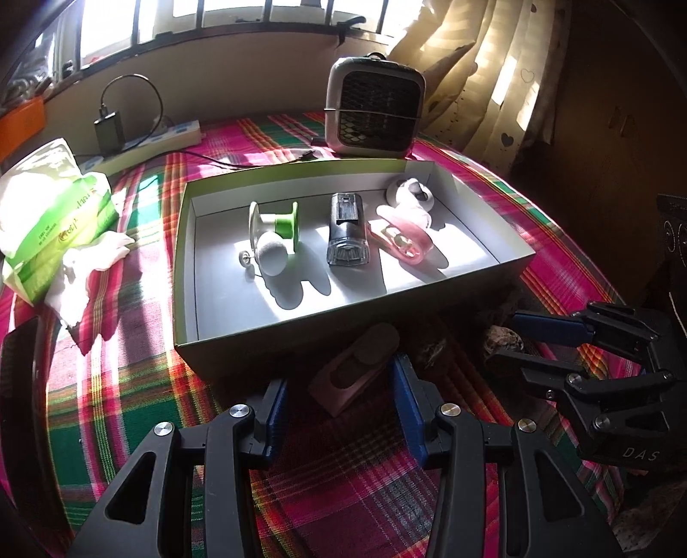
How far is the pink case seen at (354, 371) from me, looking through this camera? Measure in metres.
Its depth is about 0.113 metres.
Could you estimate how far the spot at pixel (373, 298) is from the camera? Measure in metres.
It's 0.113 metres away.
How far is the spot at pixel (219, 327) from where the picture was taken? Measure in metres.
Estimated at 0.133 metres.
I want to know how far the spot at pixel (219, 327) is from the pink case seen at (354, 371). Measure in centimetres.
I'd say 7.7 centimetres.
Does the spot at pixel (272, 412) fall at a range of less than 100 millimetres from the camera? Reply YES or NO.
YES
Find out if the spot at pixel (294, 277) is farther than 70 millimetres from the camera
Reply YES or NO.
YES
